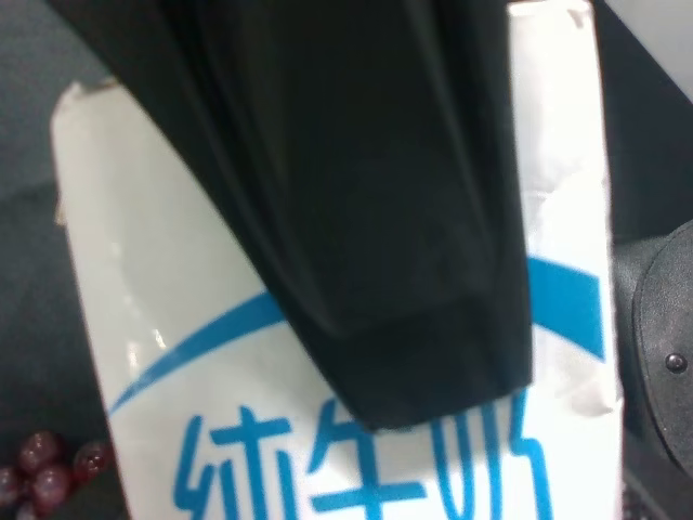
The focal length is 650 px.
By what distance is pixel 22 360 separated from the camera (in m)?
0.29

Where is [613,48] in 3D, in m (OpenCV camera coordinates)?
(0.184, -0.147, 0.451)

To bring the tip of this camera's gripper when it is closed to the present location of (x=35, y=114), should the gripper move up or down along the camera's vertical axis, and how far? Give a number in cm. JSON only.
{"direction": "up", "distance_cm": 11.0}

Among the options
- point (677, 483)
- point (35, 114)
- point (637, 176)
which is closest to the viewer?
point (677, 483)

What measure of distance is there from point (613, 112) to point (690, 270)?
137mm

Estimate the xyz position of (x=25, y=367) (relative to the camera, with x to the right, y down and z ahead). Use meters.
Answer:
(-0.141, 0.046, 0.292)

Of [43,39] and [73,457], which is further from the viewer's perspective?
[43,39]

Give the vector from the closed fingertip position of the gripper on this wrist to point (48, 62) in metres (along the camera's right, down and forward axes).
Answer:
(-0.167, -0.141, 0.242)

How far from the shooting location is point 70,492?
3.66 inches

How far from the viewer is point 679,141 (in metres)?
0.43

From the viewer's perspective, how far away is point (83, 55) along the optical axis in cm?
37.1

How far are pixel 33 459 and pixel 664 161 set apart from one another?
0.39m

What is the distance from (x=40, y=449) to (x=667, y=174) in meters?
0.38

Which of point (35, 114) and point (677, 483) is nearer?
point (677, 483)

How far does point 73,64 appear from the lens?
0.37m

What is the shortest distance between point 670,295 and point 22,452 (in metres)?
0.31

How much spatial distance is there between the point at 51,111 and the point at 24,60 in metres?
0.04

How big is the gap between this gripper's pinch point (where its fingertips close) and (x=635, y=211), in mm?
325

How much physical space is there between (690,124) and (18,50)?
1.374 ft

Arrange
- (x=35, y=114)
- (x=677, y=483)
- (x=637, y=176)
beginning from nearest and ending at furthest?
(x=677, y=483) → (x=35, y=114) → (x=637, y=176)

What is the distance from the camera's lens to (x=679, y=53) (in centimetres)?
44.9

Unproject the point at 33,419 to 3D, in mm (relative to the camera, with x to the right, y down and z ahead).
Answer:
(-133, 67, 283)

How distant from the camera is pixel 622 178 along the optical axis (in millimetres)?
405

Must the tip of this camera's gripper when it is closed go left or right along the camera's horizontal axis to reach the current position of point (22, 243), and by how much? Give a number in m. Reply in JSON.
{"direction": "left", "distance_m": 0.159}

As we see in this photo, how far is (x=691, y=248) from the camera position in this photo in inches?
13.40

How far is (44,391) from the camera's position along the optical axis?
28.9cm
